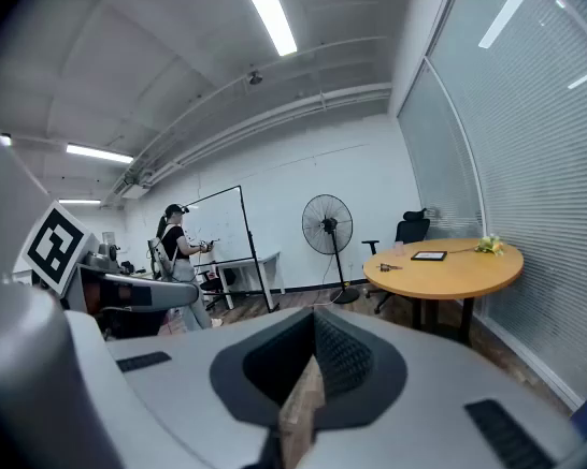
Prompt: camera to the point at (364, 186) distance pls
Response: 7.0ft.

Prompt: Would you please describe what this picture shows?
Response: It shows an indoor workspace with a round wooden table, a black standing fan, an office chair, a whiteboard and a person standing on the left, with part of a gripper in the foreground.

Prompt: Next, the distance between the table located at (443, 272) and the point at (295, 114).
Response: 8.1ft.

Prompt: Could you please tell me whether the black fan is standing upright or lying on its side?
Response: Standing upright

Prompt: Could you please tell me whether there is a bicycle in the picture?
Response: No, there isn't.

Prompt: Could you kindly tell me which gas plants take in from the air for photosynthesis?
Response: Plants take in carbon dioxide for photosynthesis.

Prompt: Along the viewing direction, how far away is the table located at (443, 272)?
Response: 1.9ft.

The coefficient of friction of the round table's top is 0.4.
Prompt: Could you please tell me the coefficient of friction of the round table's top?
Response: 0.4

